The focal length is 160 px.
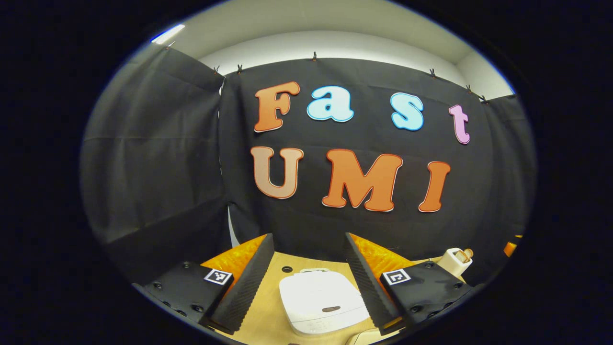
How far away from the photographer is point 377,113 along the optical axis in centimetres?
58.3

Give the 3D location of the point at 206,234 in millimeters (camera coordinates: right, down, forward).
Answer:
(-578, 384, 667)

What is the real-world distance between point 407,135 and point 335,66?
0.534 metres

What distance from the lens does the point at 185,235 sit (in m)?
0.520

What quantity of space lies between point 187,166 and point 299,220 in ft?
2.166

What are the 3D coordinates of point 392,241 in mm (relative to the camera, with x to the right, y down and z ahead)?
(441, 398, 639)

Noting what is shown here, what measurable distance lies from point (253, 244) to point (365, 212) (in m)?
0.639

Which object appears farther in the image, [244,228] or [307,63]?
[244,228]

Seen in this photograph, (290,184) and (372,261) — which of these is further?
(290,184)

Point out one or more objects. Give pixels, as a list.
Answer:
- small dark oval button [331,309]
- white toaster [454,261]

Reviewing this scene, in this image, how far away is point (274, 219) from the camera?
81.4cm

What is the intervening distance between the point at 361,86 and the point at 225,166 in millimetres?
904

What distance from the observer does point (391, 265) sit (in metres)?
0.078

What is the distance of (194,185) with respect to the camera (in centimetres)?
62.6

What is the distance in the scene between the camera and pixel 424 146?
547mm

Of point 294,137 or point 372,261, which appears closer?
point 372,261

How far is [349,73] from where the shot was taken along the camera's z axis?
0.585 m

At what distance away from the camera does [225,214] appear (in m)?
0.850
